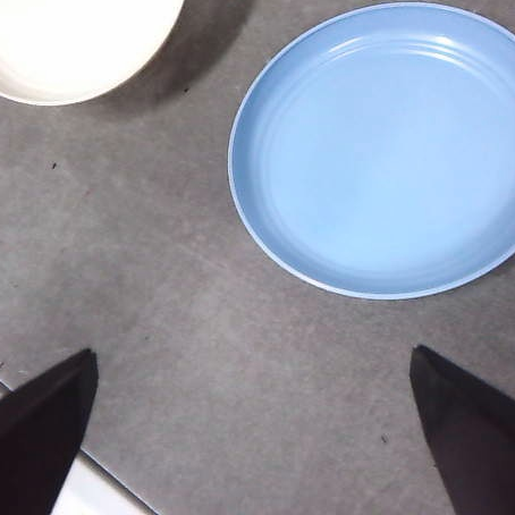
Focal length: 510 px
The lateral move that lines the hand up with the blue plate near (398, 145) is 93 mm to the right.
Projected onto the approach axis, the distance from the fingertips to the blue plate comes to 226 mm.
